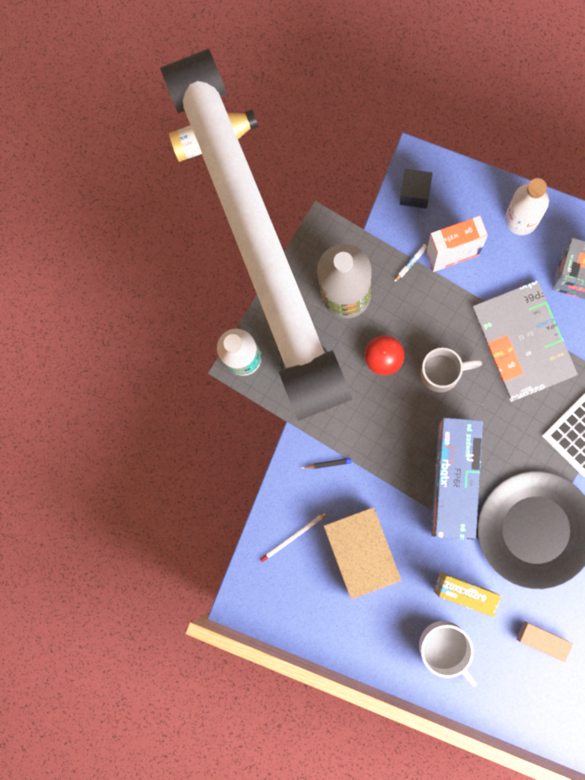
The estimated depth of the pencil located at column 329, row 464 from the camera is 2.5 meters.
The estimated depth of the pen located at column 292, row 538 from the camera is 2.4 meters.
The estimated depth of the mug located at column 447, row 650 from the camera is 2.4 meters.
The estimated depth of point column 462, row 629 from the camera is 2.4 meters.
